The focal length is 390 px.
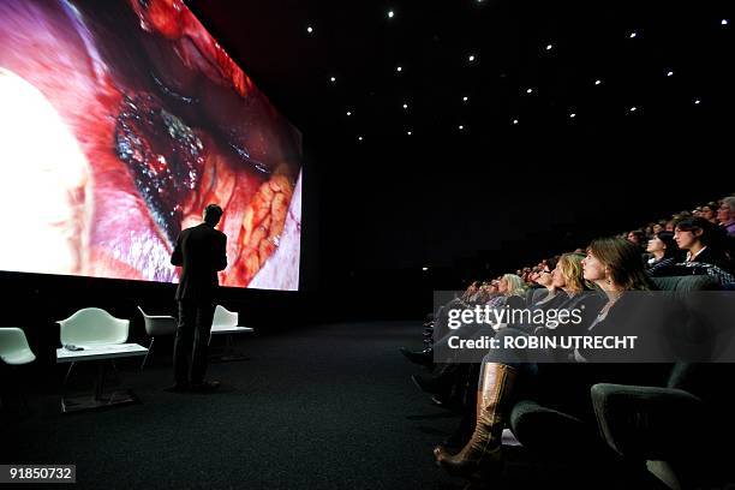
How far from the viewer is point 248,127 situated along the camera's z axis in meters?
6.11

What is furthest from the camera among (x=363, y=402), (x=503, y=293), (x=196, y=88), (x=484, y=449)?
(x=196, y=88)

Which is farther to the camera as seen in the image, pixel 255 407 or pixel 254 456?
pixel 255 407

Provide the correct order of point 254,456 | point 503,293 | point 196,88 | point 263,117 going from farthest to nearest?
point 263,117 > point 196,88 > point 503,293 > point 254,456

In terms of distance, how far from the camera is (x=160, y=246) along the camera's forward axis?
405cm

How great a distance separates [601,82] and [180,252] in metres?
8.18

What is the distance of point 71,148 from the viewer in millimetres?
3088

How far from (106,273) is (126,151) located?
1131 millimetres

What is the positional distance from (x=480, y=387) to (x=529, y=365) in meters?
0.19

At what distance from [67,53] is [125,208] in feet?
4.24

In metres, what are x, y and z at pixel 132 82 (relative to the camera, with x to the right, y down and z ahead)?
(-2.27, -1.58, 3.76)

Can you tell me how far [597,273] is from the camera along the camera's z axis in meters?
1.57

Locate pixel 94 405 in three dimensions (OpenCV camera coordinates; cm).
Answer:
(-170, 99, 241)

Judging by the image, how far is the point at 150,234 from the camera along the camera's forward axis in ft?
12.8

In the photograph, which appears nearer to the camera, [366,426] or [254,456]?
[254,456]

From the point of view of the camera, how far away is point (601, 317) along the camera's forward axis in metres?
1.38

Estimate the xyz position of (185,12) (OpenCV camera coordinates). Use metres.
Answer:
(-2.31, -2.95, 4.93)

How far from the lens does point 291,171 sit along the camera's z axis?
757 centimetres

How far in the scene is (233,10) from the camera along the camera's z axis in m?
5.38

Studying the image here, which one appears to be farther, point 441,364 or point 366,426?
point 441,364

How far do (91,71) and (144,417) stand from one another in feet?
9.49

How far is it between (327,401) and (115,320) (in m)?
1.95

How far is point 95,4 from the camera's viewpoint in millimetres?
3412
